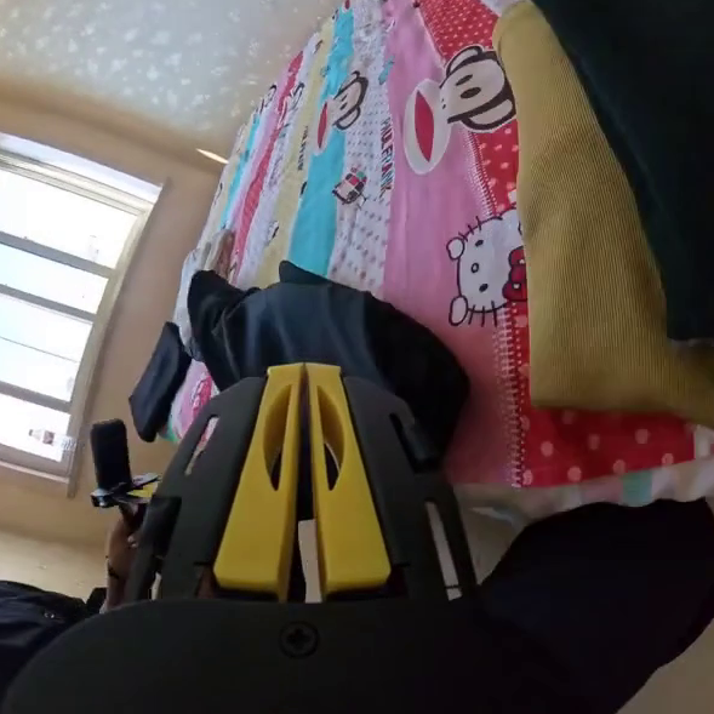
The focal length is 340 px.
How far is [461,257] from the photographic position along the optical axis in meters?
0.264

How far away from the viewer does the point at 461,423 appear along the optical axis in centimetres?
23.9

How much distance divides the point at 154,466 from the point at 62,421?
0.591 meters

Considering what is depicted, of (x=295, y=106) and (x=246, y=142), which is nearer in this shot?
(x=295, y=106)

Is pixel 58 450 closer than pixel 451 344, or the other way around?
pixel 451 344

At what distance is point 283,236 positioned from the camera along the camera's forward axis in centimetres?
60.3

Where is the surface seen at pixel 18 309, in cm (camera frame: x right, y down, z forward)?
(-182.7, -29.9, 126.1)

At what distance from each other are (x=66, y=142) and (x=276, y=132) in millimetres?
1586

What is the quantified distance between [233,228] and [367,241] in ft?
2.481

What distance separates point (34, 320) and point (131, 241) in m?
0.736

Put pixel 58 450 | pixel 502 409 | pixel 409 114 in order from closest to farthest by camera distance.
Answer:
pixel 502 409, pixel 409 114, pixel 58 450

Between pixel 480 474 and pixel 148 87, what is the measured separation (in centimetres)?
226.7

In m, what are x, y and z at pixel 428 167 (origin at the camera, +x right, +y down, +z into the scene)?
(0.083, -0.204, 0.342)

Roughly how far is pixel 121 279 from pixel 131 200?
63.9 cm

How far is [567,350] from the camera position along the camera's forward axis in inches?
5.85

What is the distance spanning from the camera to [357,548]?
6.2cm

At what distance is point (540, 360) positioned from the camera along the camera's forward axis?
164mm

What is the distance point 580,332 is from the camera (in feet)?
0.467

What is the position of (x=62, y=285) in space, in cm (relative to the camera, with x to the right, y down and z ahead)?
(-164.9, -44.3, 144.8)

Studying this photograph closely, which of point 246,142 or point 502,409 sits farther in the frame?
point 246,142

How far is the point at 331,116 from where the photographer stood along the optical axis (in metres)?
0.638

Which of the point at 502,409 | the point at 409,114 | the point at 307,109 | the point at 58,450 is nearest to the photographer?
the point at 502,409

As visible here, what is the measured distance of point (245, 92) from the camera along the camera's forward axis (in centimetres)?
143.4
